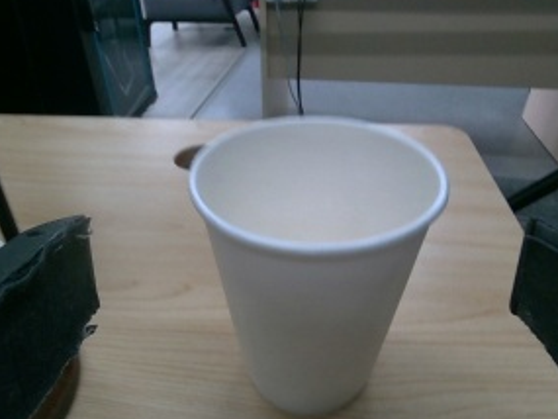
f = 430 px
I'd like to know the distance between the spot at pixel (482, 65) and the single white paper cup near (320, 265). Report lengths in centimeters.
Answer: 157.8 cm
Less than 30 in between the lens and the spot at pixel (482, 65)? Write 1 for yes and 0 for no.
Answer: 0
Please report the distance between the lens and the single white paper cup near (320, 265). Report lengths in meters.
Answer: 0.119 m
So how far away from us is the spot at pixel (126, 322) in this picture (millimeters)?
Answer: 233 mm
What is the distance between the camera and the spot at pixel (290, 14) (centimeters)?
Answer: 142.4 cm
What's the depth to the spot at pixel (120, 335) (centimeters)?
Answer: 22.5 cm
